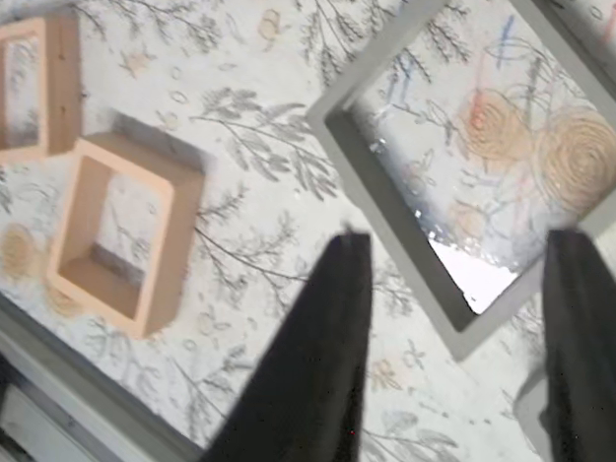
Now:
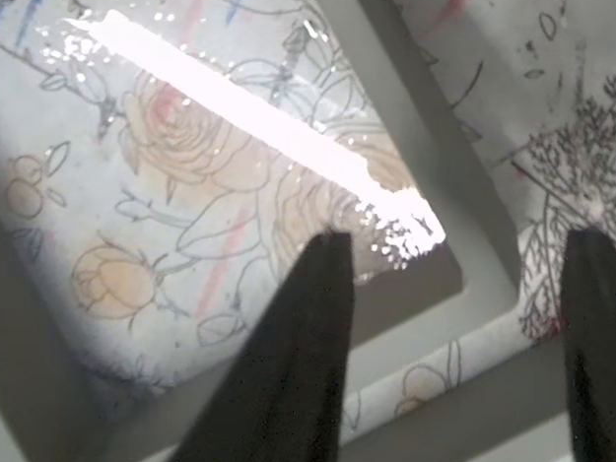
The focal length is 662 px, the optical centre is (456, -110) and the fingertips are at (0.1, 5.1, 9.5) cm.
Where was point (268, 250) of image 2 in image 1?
[541, 190]
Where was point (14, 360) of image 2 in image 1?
[426, 265]
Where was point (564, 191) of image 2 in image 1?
out of view
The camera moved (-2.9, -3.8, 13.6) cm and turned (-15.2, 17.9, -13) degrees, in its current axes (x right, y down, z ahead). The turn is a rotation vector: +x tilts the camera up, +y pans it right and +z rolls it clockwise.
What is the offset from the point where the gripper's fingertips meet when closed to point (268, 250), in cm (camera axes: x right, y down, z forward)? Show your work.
Match in image 1: (541, 190)
Lens distortion: small
Without the rotation = (541, 190) rotated by (15.2, -17.9, 13) degrees = (287, -11)
Disparity in y = -11 - 250 = -261 px
Pixels from centre = -11 - (-110) = 99 px
Depth = (focal length * move down - pixels from centre * move ahead) / disparity = (662 * (-3.8) - 99 * 13.6) / (-261) = (-2515.6 - 1346.4) / (-261) = -3862 / (-261) = 14.8 cm
Right of the camera ~ -4.2 cm
Down from the camera ~ 7.5 cm
Offset = (right, down, depth) - fingertips = (-4.2, 7.5, 14.8) - (0.1, 5.1, 9.5) = (-4.3, 2.4, 5.3) cm
Between the fingers? no
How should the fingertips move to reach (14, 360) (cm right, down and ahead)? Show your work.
Match in image 1: (426, 265)
Lens distortion: small
Without the rotation = (426, 265) rotated by (15.2, -17.9, 13) degrees = (159, 41)
Disparity in y = 41 - 360 = -319 px
Pixels from centre = 41 - (-110) = 151 px
Depth = (focal length * move down - pixels from centre * move ahead) / disparity = (662 * (-3.8) - 151 * 13.6) / (-319) = (-2515.6 - 2053.6) / (-319) = -4569.2 / (-319) = 14.3 cm
Right of the camera ~ -9.6 cm
Down from the camera ~ 9.5 cm
Offset = (right, down, depth) - fingertips = (-9.6, 9.5, 14.3) - (0.1, 5.1, 9.5) = (-9.7, 4.4, 4.8) cm
Between the fingers? no
